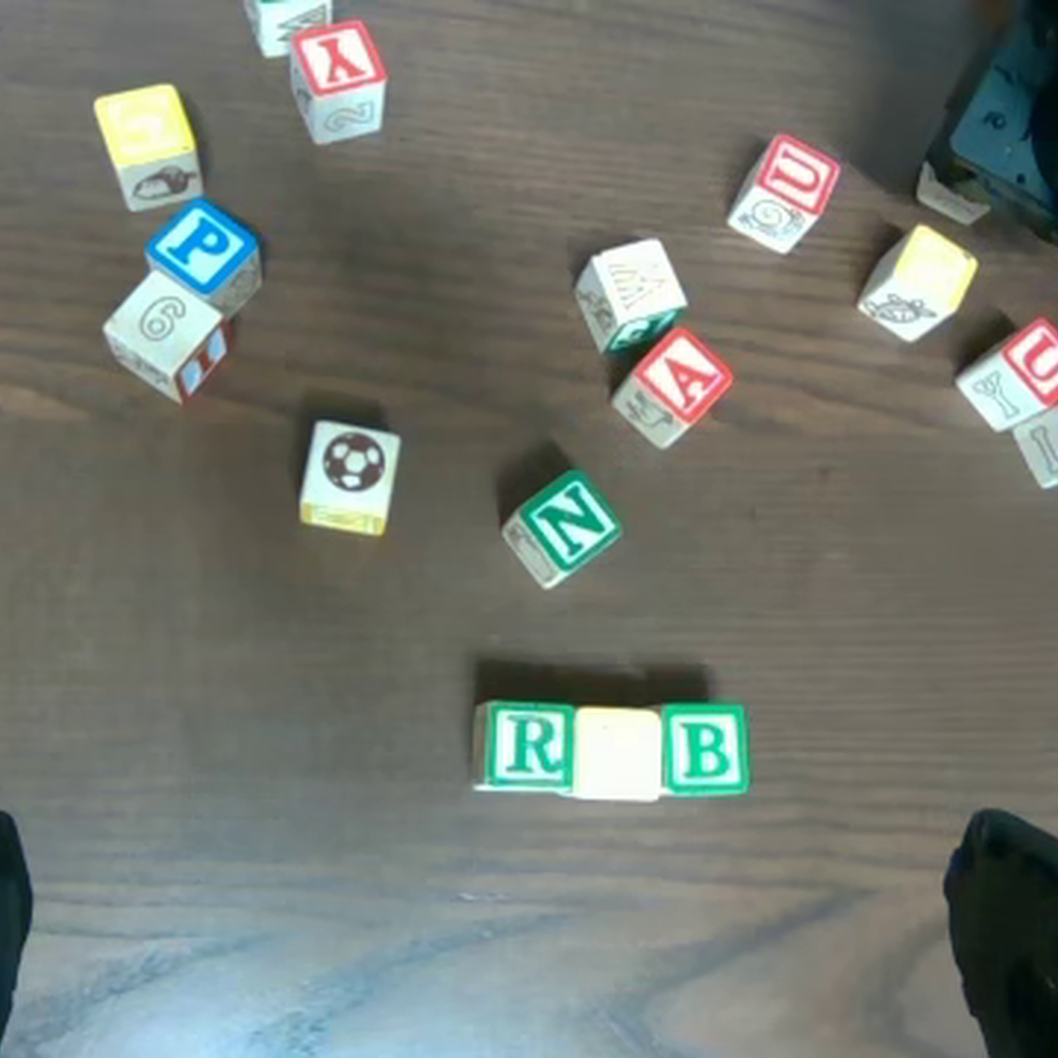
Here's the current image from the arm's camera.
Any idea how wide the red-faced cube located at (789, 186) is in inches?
about 1.2 inches

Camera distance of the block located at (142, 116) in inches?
about 13.6 inches

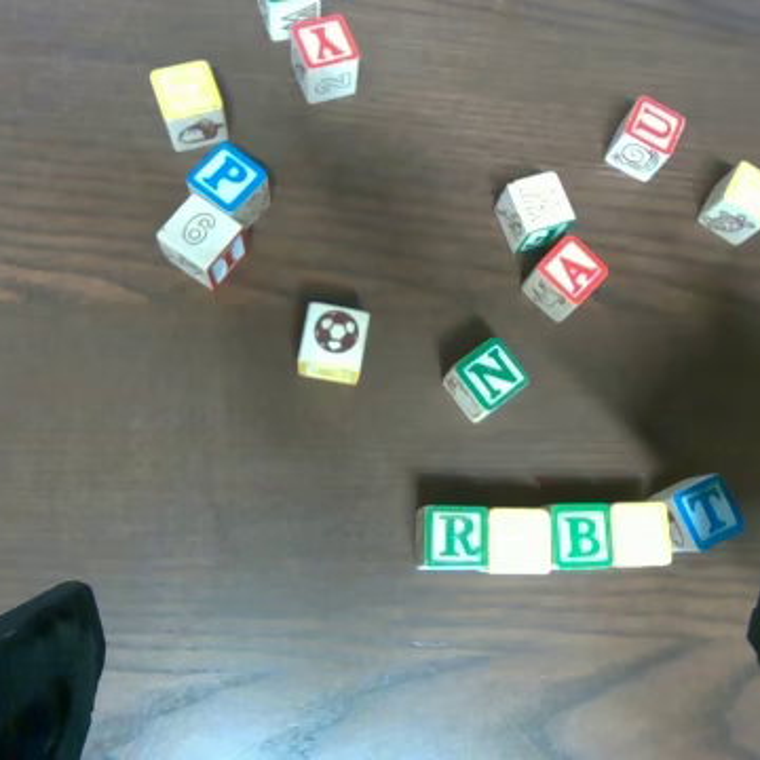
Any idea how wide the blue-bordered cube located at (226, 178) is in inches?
about 1.6 inches

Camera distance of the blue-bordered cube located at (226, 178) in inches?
about 13.4 inches

